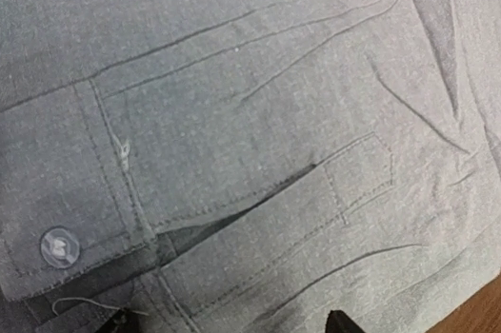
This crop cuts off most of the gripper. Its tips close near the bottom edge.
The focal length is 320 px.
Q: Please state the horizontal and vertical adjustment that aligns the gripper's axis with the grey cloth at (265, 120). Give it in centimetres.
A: right 1.3 cm, then up 5.1 cm
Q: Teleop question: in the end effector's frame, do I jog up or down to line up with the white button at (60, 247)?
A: up
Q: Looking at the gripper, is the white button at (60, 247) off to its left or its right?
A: left
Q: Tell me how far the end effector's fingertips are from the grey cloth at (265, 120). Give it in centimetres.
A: 7.6 cm
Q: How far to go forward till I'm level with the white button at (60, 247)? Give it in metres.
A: 0.013 m
